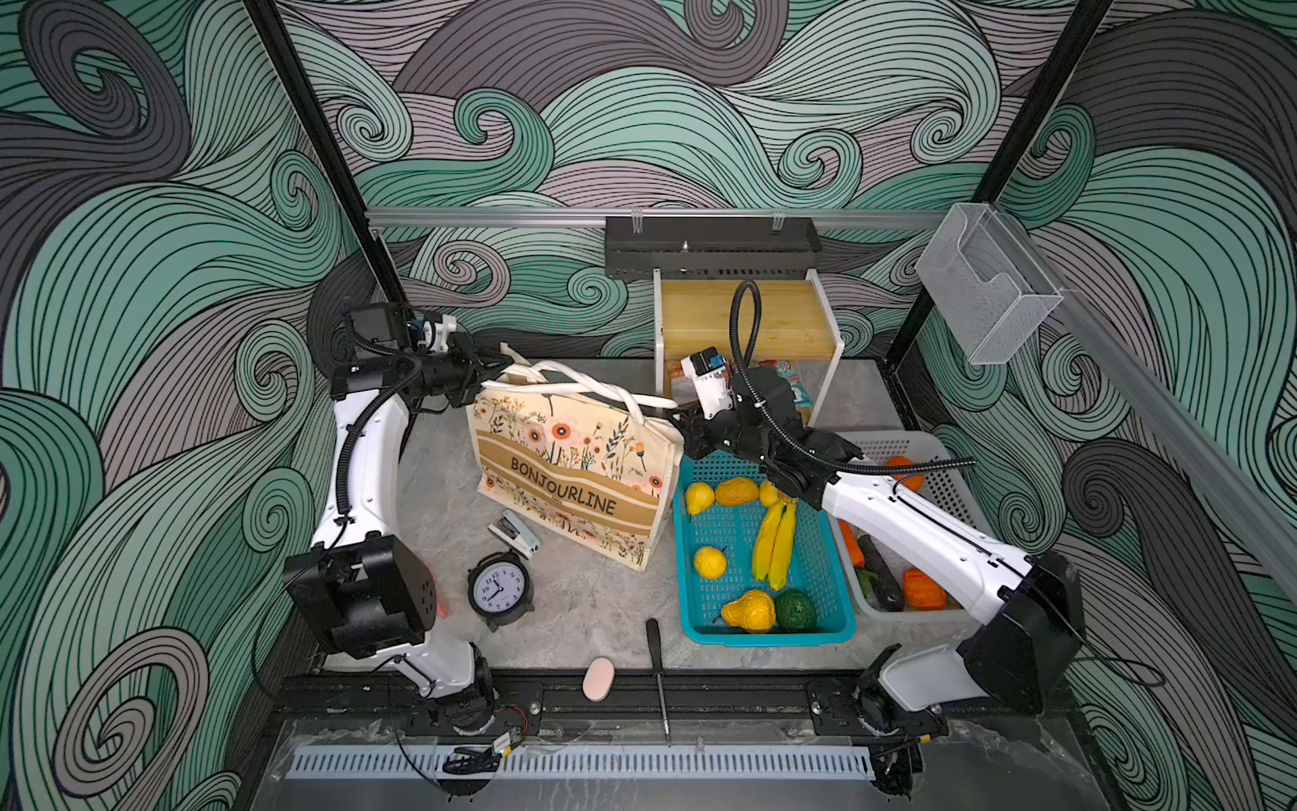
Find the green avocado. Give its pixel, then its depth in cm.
(794, 610), 79.7 cm
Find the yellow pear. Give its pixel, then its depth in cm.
(754, 611), 78.4 cm
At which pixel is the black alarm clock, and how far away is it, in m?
(499, 584), 0.852 m
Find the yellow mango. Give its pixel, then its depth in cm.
(730, 492), 94.1 cm
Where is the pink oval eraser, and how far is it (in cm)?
(598, 680), 76.3 cm
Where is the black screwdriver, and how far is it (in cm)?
(652, 633), 81.0 cm
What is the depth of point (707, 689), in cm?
77.9
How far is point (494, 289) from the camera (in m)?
1.124
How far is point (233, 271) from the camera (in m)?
0.685
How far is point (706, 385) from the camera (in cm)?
67.0
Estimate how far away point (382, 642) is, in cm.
46.7
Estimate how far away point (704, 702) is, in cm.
77.1
